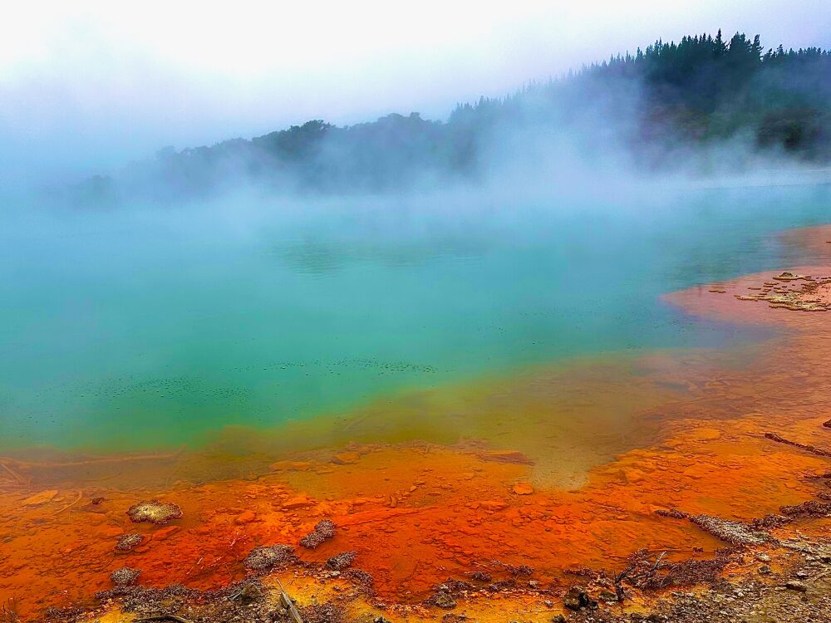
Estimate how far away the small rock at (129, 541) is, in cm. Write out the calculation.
Edges: (116, 543), (142, 541)
True span ≈ 20.6 cm
Apparent span = √((142 − 116)² + (543 − 541)²) = 26 px
Focal length ≈ 520 px
Distance = focal length × true span / apparent span = 520 × 20.6 / 26 = 412.0 cm
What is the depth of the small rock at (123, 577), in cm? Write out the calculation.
Edges: (110, 575), (140, 575)
True span ≈ 21.6 cm
Apparent span = 140 − 110 = 30 px
Distance = focal length × true span / apparent span = 520 × 21.6 / 30 = 374.4 cm
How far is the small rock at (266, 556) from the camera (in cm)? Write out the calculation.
Edges: (243, 562), (294, 554)
True span ≈ 36.8 cm
Apparent span = √((294 − 243)² + (562 − 554)²) = 52 px
Distance = focal length × true span / apparent span = 520 × 36.8 / 52 = 368.0 cm
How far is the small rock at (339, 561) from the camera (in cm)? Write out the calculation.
Edges: (327, 567), (355, 553)
True span ≈ 22.0 cm
Apparent span = √((355 − 327)² + (567 − 553)²) = 31 px
Distance = focal length × true span / apparent span = 520 × 22.0 / 31 = 369.0 cm
